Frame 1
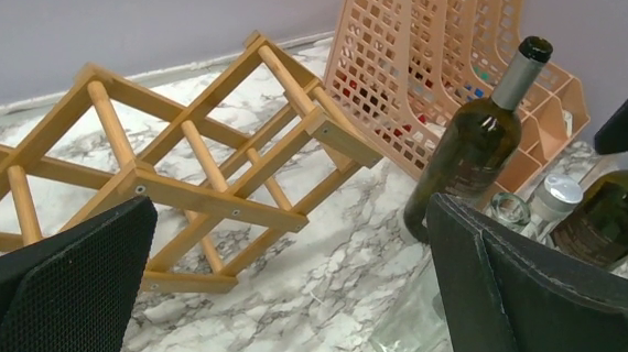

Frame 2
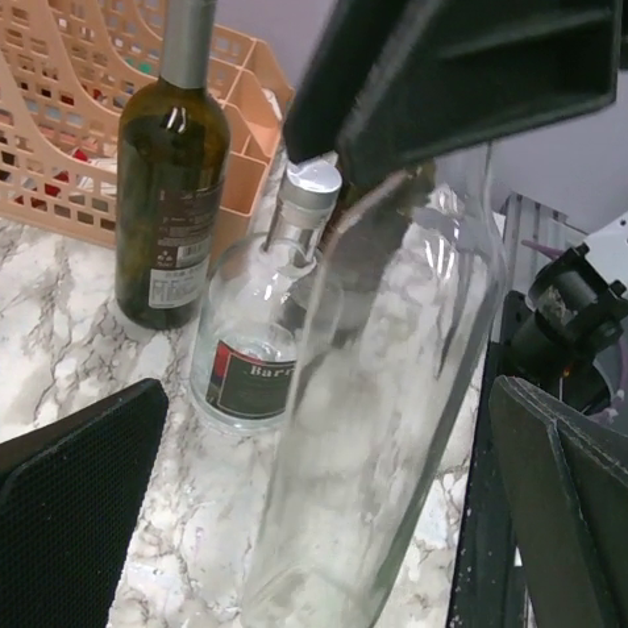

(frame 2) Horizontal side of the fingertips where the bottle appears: left
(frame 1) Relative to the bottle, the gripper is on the left.
